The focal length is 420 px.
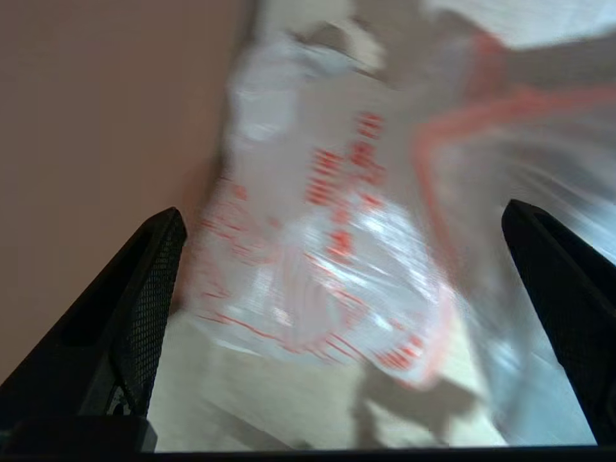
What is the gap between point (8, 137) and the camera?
25.7 centimetres

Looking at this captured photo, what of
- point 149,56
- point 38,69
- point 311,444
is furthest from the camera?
point 311,444

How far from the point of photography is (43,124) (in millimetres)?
278

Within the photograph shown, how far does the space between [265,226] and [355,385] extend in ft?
1.08

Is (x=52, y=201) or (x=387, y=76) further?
(x=387, y=76)

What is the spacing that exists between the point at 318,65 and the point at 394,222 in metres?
0.17

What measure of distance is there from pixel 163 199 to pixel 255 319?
0.18m

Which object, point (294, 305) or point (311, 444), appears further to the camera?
point (311, 444)

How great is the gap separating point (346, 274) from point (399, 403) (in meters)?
0.30

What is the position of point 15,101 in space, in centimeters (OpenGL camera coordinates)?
(-17.8, 7.9, -25.4)

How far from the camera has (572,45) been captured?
1.262 feet

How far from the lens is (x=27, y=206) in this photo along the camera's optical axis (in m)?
0.29

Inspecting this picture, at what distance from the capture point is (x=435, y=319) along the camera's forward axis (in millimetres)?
413

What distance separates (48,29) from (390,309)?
353 mm

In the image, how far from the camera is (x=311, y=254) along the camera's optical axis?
0.41 metres

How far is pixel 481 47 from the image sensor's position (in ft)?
1.34

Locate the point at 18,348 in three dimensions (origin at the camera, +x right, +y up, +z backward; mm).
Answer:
(-234, -95, -333)

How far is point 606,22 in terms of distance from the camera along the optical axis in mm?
374

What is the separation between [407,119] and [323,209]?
0.387 feet

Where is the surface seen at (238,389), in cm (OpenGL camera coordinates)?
(-11.9, -26.9, -70.7)

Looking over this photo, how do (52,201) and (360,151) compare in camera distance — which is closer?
(52,201)

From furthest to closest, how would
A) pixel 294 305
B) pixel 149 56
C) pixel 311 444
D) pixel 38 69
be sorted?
pixel 311 444 > pixel 294 305 > pixel 149 56 > pixel 38 69

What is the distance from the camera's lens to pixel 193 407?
762 millimetres
